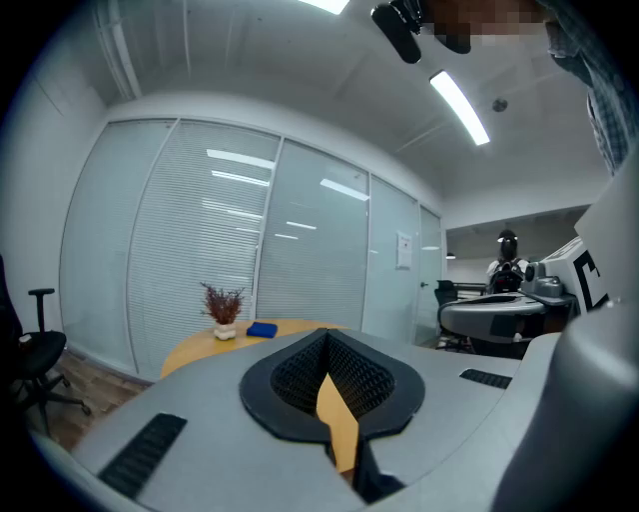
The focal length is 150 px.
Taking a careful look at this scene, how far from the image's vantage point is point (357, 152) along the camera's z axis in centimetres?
161.5

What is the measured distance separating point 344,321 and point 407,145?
2.527 m

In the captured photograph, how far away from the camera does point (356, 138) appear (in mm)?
1631

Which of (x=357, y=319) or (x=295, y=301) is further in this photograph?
(x=357, y=319)

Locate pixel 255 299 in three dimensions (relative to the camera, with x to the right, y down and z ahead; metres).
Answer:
(-0.497, 0.332, 1.056)

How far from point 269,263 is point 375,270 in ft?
3.627

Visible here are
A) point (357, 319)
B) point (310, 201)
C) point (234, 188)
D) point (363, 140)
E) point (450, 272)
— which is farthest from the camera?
point (450, 272)

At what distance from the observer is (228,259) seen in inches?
39.27

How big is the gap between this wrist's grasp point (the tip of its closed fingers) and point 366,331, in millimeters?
1658

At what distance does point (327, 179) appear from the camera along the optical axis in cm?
139.9

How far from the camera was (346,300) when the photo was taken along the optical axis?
4.630ft

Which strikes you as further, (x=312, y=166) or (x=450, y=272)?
(x=450, y=272)

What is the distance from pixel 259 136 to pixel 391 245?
1.829 metres

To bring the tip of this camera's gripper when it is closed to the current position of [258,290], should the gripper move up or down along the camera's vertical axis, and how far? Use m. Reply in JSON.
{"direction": "down", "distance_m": 0.214}

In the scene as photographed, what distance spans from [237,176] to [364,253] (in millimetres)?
1378

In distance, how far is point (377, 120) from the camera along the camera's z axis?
1838mm

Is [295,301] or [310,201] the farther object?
[310,201]

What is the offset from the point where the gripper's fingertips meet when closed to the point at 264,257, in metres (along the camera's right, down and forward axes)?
(-0.446, -0.037, 1.003)

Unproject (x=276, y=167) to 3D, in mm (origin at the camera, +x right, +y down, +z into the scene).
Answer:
(-394, -765, 1177)

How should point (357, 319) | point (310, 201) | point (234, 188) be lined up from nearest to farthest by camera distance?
point (234, 188) → point (310, 201) → point (357, 319)

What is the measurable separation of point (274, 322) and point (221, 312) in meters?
0.438

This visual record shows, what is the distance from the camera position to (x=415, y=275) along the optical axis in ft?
6.342

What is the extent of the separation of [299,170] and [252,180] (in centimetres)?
43.7

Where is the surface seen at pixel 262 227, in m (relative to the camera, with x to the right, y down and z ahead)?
(-0.459, -0.216, 1.114)

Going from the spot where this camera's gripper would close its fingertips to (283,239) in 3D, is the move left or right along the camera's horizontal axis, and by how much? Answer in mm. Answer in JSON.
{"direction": "left", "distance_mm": 315}

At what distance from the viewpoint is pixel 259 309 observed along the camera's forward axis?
1.070 meters

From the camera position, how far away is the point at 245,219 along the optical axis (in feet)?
3.483
